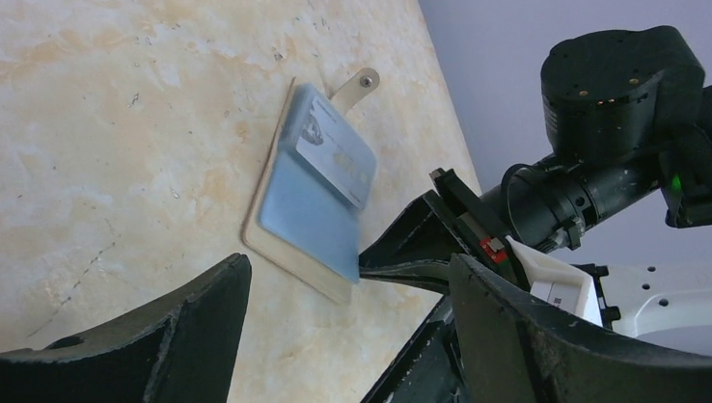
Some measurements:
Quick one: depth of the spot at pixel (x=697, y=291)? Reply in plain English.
The spot at pixel (x=697, y=291) sits 385 mm from the camera.
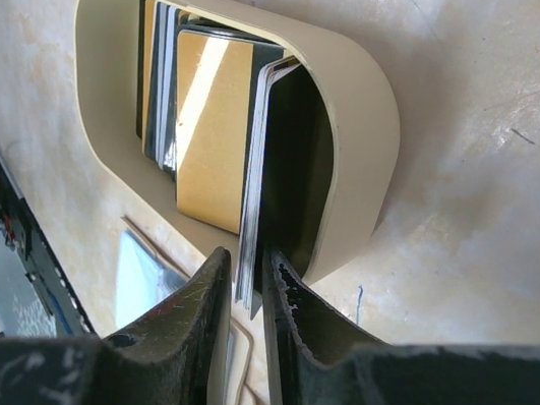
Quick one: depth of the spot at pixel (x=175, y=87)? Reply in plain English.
The spot at pixel (x=175, y=87) sits 211 mm from the camera.
